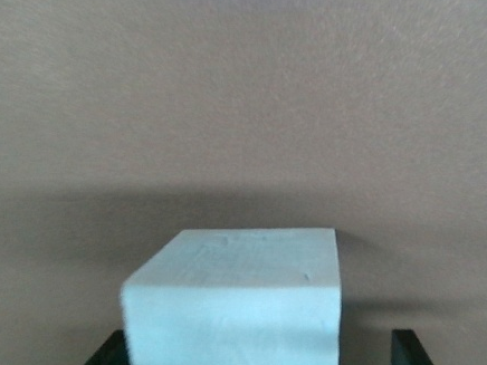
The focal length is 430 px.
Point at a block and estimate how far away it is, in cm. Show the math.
Pixel: (232, 310)
Opposite edges: (129, 346), (338, 343)
Size in the image = sqrt((338 - 129)**2 + (346 - 343)**2) = 209 px
Actual size ~ 5.6 cm
Distance from the camera = focal length * actual size / size in the image = 430 * 5.6 / 209 = 11.5 cm
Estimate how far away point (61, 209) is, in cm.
17.3
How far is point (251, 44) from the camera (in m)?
0.16
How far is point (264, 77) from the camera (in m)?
0.16
